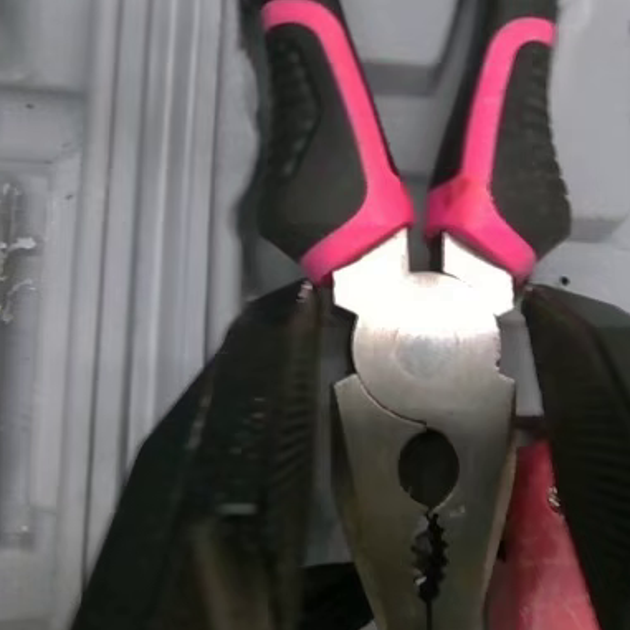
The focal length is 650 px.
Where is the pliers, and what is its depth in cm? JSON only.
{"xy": [424, 412], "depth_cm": 8.5}
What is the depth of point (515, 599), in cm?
10.2
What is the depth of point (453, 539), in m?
0.084
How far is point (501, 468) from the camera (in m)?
0.086
